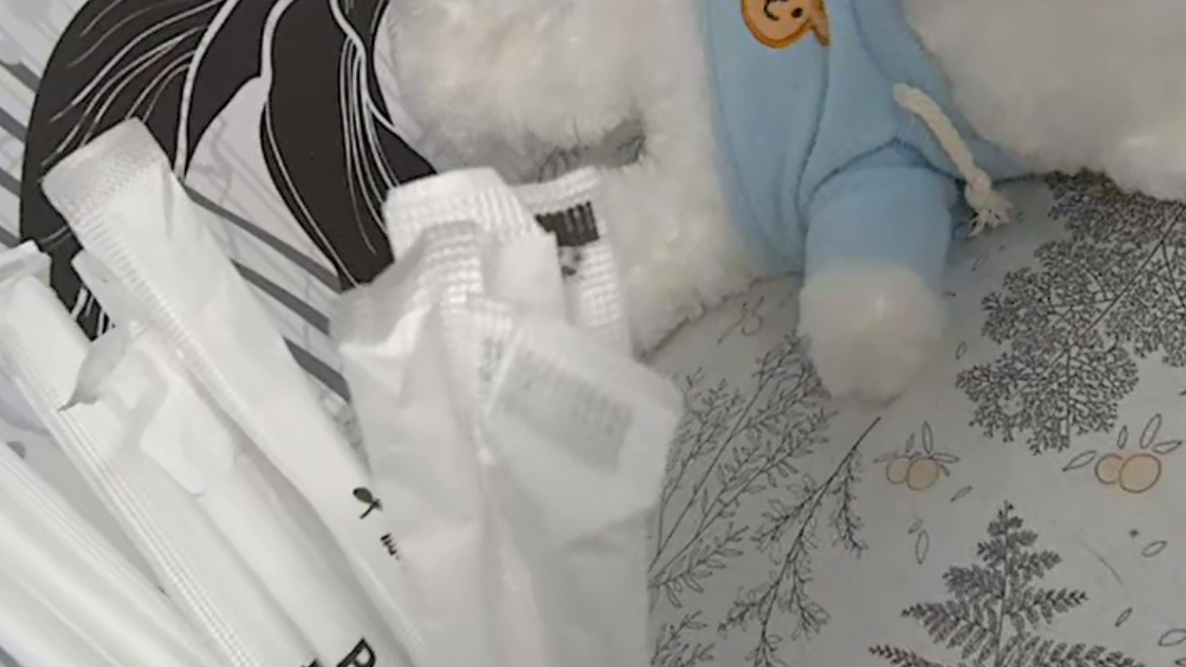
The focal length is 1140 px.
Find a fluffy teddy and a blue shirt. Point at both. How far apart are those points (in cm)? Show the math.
Fluffy teddy: at (971, 0), depth ≈ 32.1 cm
Blue shirt: at (837, 175), depth ≈ 35.3 cm
Gap across the image ≈ 5.5 cm
Depth gap = 35.3 − 32.1 = 3.2 cm
Distance = √(gap across the image² + depth gap²) = √(5.5² + 3.2²) = 6.4 cm
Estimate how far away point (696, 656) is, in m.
0.34
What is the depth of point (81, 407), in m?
0.15
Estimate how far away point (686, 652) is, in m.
0.34
